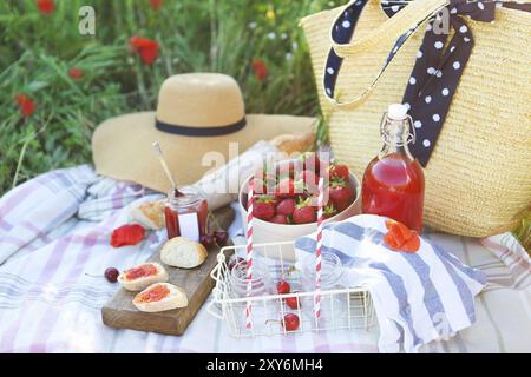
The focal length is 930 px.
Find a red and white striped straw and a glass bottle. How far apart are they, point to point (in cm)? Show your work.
Red and white striped straw: at (249, 251), depth ≈ 124.8 cm
Glass bottle: at (395, 173), depth ≈ 135.0 cm
Difference across the image ≈ 23.5 cm
Depth difference = 135.0 - 124.8 = 10.2 cm
Straight-line distance = √(difference across the image² + depth difference²) = √(23.5² + 10.2²) = 25.6 cm
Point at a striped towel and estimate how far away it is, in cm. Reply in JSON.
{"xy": [401, 283], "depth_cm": 124.5}
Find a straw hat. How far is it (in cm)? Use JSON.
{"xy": [184, 130], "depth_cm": 174.6}
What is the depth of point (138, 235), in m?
1.527
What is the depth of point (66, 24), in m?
1.934
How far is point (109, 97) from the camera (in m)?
1.921
